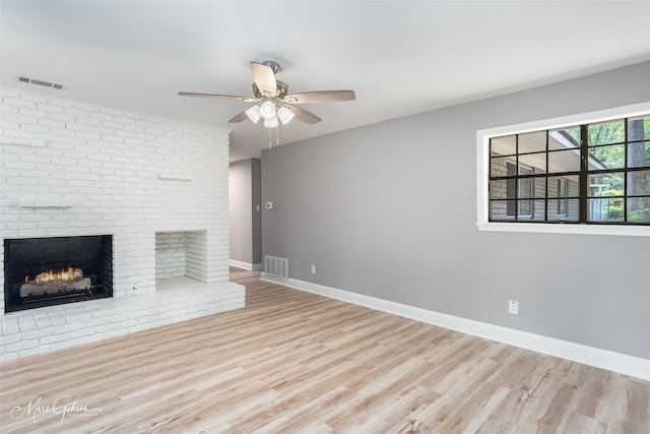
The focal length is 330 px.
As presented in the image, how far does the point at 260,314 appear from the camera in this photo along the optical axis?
13.9ft

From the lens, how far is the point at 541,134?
3252 millimetres

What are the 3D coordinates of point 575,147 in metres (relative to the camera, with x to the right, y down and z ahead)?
(2.36, -0.65, 3.09)

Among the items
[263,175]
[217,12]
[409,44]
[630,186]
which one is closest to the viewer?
[217,12]

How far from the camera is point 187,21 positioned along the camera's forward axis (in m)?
2.06

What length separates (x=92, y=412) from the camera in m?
2.19

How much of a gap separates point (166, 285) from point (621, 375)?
16.4 feet

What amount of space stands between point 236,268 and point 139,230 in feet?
11.2

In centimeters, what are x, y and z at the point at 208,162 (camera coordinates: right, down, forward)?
(-165, -78, 467)

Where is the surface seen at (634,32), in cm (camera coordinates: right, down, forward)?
(207, -124, 220)

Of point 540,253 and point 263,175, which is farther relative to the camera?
point 263,175

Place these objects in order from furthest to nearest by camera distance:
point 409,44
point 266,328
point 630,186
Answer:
1. point 266,328
2. point 630,186
3. point 409,44

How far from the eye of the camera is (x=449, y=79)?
2992mm

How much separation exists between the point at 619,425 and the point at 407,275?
7.52 feet

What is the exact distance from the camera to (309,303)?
4762 mm

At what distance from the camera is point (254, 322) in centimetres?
393

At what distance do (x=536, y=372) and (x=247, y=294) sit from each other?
391cm

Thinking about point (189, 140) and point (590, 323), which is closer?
point (590, 323)

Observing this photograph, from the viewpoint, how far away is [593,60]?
260 centimetres

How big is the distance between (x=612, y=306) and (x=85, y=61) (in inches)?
189

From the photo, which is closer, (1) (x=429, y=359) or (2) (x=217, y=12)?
(2) (x=217, y=12)

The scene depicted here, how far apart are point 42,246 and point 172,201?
1420mm

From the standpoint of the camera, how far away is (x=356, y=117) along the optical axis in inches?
165
